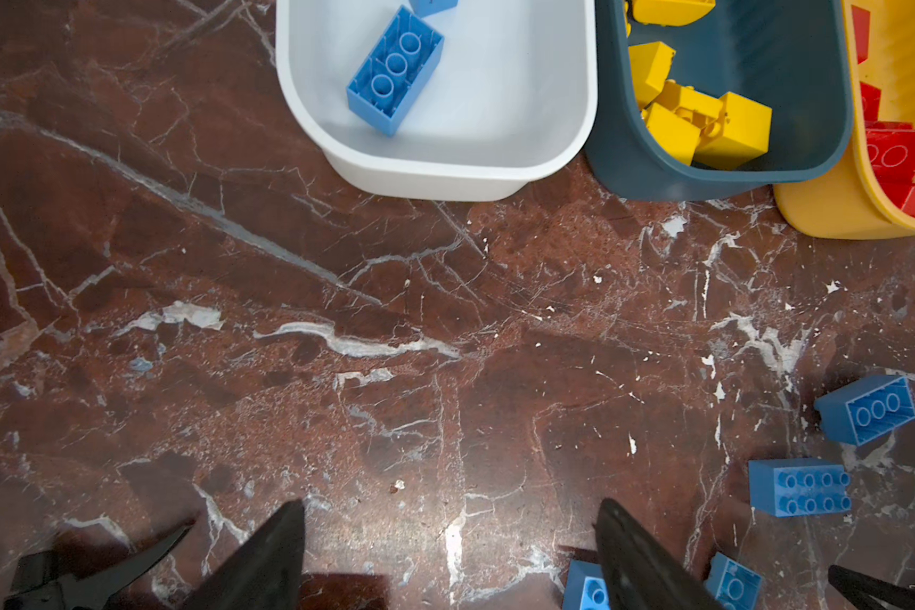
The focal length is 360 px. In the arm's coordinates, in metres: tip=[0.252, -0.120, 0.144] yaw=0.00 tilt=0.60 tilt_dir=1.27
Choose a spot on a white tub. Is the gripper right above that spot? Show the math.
White tub: pixel (438, 177)
Where the gripper would land: (402, 427)
Offset right in the picture: about 0.012 m
Offset up in the picture: about 0.126 m
Picture right, in the arm's axes = (cos(yaw), sin(yaw)) = (cos(0.00), sin(0.00)) = (1.000, 0.000)
Picture up, in the arm's axes = (-sin(yaw), cos(yaw)) = (0.000, 1.000)
Move = offset right * picture right + offset up * picture up = 0.012 * (1.000, 0.000) + 0.126 * (0.000, 1.000) = (0.012, 0.126) m
Target = tip + move = (0.252, -0.120) + (0.012, 0.126) = (0.264, 0.006) m
Length of the move = sqrt(0.012^2 + 0.126^2) = 0.127 m
Lined up (within 0.02 m)? 0.127 >= 0.02, so no
